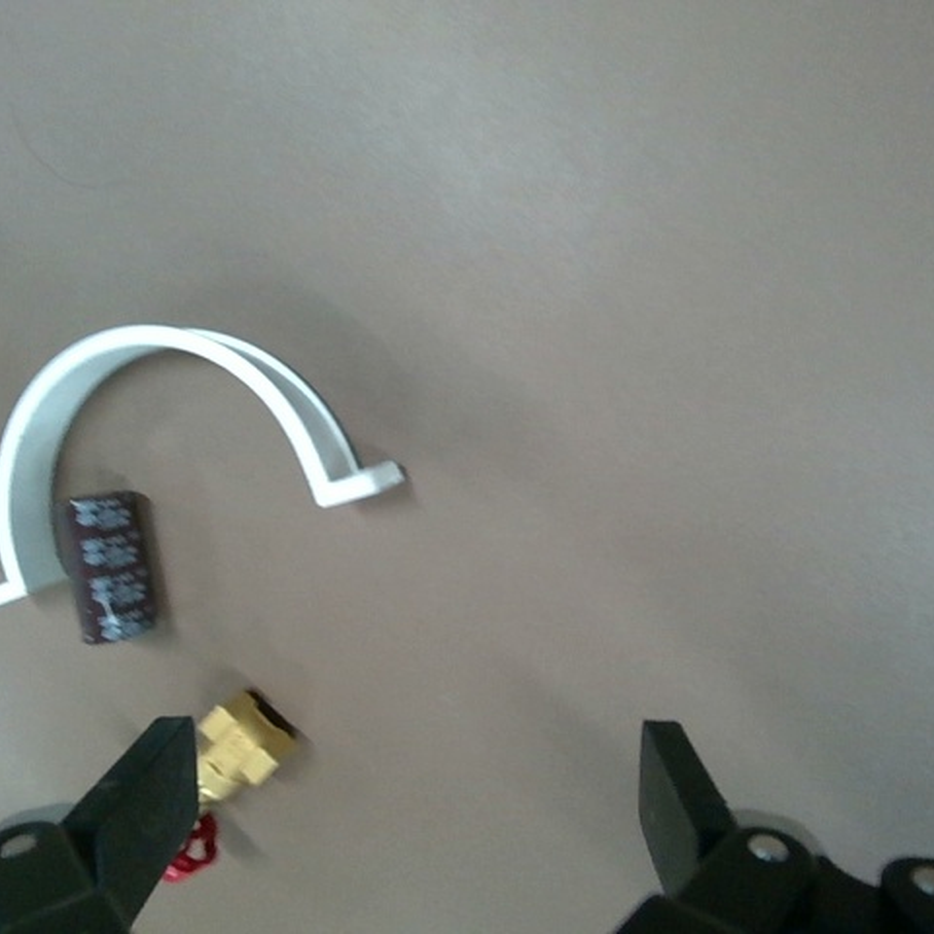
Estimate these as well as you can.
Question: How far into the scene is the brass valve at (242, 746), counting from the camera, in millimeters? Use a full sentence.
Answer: Looking through the camera, the brass valve at (242, 746) is about 307 mm away.

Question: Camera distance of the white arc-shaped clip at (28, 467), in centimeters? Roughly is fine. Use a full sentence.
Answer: The distance between the lens and the white arc-shaped clip at (28, 467) is 33 cm.

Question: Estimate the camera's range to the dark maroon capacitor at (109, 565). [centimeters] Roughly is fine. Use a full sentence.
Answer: In this image, the depth of the dark maroon capacitor at (109, 565) is roughly 31 cm.

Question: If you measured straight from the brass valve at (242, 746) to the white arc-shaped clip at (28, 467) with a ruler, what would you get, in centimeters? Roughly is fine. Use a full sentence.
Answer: The actual distance between the brass valve at (242, 746) and the white arc-shaped clip at (28, 467) is close to 15 cm.

